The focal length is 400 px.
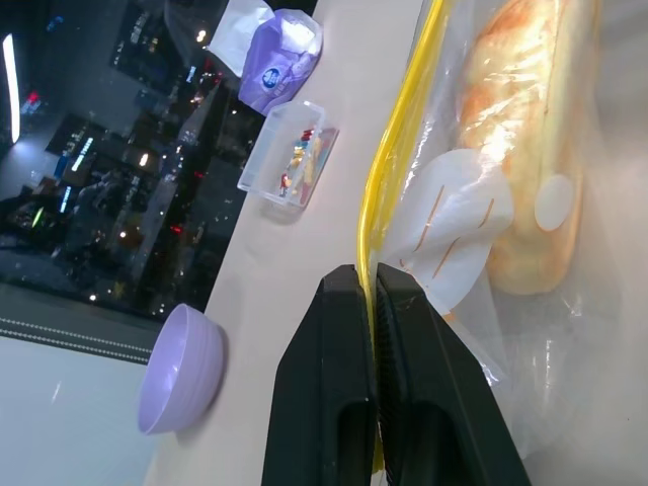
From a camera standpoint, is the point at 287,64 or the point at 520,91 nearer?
the point at 520,91

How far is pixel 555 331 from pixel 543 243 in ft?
0.11

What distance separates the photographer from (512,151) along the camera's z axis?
0.386 ft

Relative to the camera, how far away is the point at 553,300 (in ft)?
0.45

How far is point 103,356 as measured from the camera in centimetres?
66.1

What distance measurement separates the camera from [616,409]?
12.0cm

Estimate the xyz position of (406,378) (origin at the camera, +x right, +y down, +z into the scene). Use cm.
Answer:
(1.3, 2.1, 6.2)

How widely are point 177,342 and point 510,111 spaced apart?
397 millimetres

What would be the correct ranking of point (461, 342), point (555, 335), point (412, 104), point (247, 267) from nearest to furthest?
point (461, 342) → point (412, 104) → point (555, 335) → point (247, 267)

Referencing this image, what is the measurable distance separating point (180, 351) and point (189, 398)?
73 millimetres

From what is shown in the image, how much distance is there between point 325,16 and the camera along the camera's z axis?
56.7 cm

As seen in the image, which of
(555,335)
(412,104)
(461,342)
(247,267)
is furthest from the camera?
(247,267)

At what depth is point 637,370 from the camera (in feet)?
0.39

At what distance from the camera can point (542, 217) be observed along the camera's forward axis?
0.12 metres

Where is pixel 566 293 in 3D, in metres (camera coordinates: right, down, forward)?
(0.086, 0.017, 0.138)

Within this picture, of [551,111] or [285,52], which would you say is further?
[285,52]

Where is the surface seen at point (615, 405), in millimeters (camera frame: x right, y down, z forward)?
(90, 50, 120)

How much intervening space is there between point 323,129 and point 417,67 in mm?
303

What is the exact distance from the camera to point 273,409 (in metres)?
0.06

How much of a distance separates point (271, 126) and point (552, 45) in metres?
0.36

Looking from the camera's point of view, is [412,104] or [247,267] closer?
[412,104]

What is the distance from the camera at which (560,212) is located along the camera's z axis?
0.13 m
